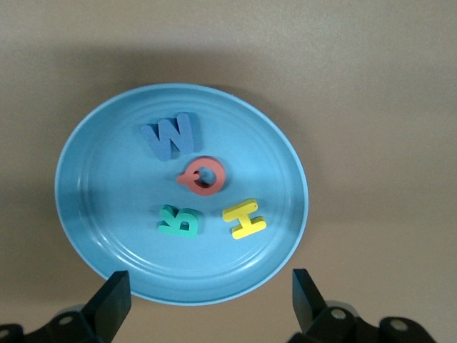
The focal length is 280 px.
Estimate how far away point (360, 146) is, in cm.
22.3
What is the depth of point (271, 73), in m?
0.202
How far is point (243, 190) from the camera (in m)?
0.233
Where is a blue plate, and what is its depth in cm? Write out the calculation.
Location: (115, 186)
Edge pixels: (55, 194), (307, 194)
Apparent span = 307 - 55 = 252 px
Real span: about 19.3 cm
Distance = focal length * real span / apparent span = 280 * 19.3 / 252 = 21.4 cm
